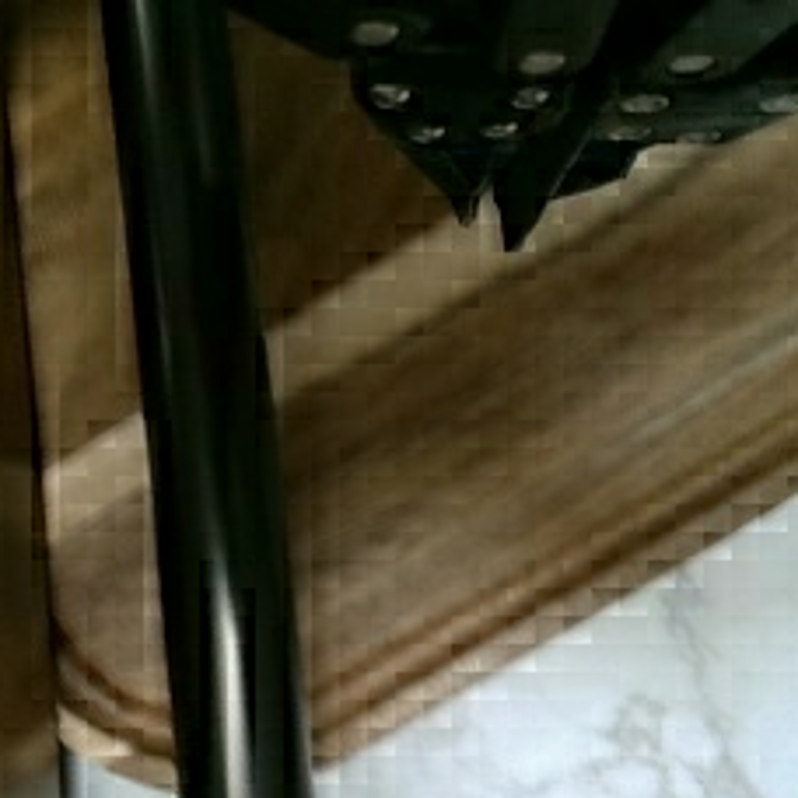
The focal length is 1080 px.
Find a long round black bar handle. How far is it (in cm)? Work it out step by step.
Position in the image: (201, 341)
Endpoints: (150, 425), (272, 413)
Apparent size = sqrt((272 - 150)^2 + (425 - 413)^2) = 123 px
Real size: about 2.0 cm
Depth = focal length * real size / apparent size = 1080 * 2.0 / 123 = 17.6 cm
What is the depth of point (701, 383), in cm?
23.1
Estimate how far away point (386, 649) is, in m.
0.23
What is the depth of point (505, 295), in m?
0.24
